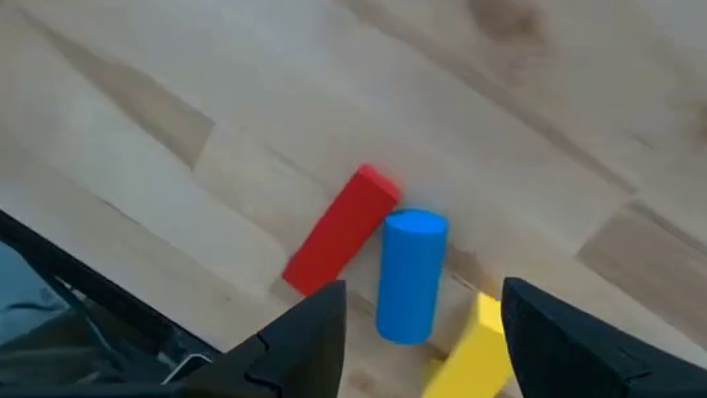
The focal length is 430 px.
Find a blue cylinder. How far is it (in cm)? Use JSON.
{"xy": [415, 227], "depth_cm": 19.6}
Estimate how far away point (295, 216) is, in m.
0.230
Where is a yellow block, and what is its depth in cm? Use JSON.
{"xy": [465, 381], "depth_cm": 21.5}
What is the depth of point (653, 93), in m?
0.182
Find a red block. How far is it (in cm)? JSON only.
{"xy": [367, 200], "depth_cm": 20.6}
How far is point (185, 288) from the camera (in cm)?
25.9
